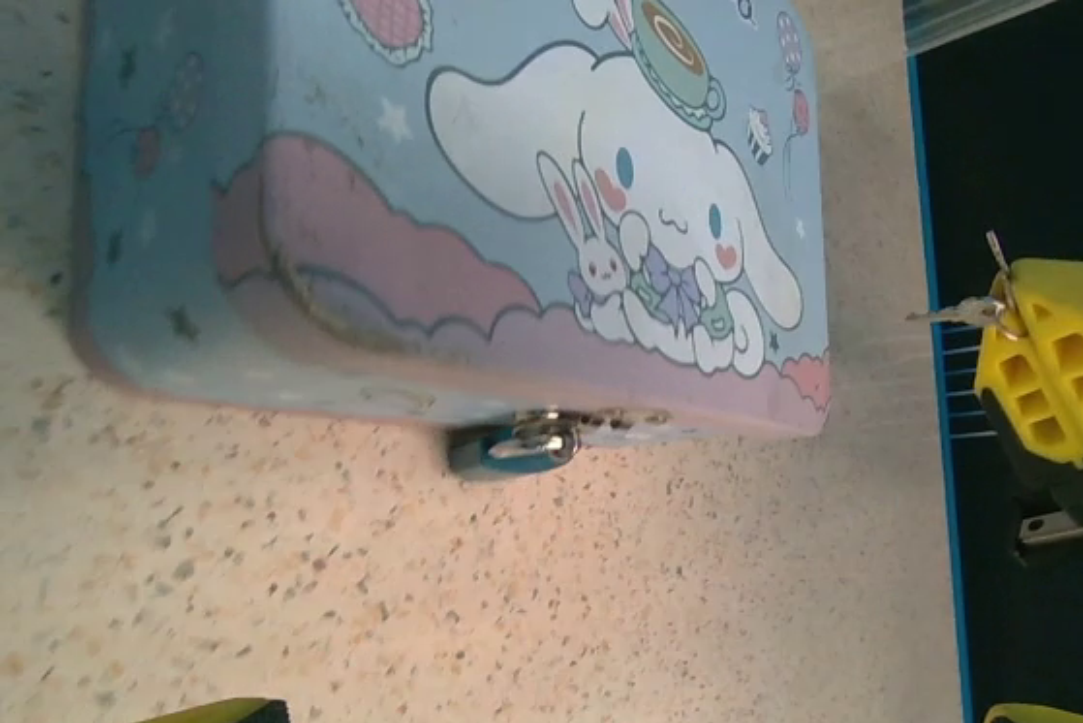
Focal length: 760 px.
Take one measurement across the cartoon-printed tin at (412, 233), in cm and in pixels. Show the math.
Physical span ≈ 18.1 cm
Opposite edges: (76, 233), (822, 233)
Apparent span = 822 - 76 = 746 px
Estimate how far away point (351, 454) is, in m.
0.180
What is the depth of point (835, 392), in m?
0.428
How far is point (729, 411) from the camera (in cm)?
17.4
